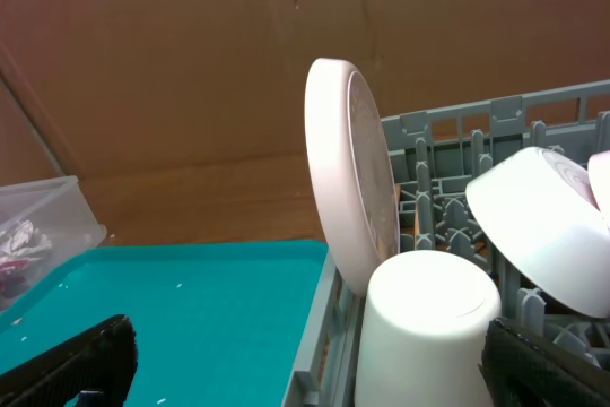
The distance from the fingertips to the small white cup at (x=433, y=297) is 77 mm.
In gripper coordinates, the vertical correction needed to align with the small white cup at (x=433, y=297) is 28 mm down.
